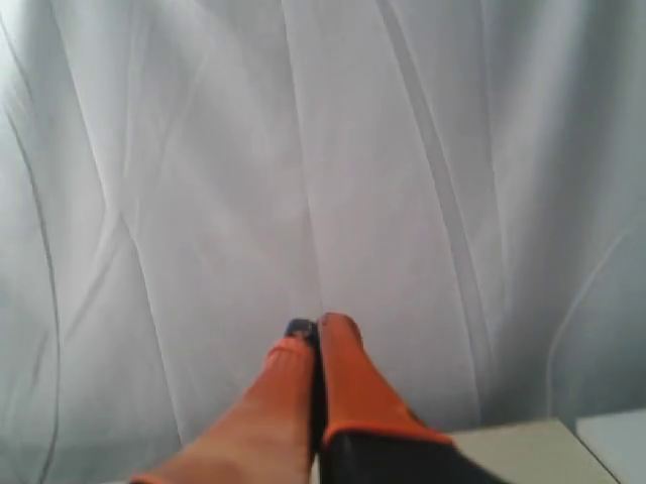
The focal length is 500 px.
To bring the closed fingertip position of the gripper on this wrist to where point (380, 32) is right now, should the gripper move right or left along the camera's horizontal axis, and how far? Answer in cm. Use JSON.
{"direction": "right", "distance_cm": 7.6}

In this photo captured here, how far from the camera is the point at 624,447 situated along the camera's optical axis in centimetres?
64.3

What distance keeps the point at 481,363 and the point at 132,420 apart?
548 mm

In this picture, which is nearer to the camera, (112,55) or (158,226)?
(112,55)

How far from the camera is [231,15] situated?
0.63m

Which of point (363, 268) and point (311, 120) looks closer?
point (311, 120)

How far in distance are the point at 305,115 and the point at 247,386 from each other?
1.375 feet

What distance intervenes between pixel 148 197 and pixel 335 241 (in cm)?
26.6

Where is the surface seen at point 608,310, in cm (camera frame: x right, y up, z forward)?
(44.2, -13.7, 77.5)

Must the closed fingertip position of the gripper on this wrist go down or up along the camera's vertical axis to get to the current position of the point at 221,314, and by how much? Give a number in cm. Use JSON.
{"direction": "down", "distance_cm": 10.5}

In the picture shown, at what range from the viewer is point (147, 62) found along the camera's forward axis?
638mm

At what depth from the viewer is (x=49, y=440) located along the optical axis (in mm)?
771

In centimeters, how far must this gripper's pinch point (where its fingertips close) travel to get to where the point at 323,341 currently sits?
2.1

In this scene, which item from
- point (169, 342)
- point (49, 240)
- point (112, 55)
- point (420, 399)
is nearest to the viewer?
point (112, 55)

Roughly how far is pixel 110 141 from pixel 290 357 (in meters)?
0.64

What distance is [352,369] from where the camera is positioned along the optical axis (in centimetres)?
9.0

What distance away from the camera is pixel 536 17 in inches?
25.65

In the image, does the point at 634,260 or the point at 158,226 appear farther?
the point at 634,260

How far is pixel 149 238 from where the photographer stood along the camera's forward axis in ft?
2.29

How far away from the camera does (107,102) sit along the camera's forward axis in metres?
0.65

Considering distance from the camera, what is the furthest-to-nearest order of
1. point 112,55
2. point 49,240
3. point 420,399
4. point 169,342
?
point 420,399
point 169,342
point 49,240
point 112,55

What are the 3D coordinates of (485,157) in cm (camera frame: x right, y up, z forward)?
(22.8, 8.9, 69.8)

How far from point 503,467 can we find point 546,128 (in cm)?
45.5

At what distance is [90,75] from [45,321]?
1.160 ft

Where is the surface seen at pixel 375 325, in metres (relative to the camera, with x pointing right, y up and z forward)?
(0.082, -0.158, 0.754)

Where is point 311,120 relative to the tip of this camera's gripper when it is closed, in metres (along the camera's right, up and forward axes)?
(-0.013, 0.167, 0.548)

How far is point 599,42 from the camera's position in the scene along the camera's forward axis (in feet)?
2.18
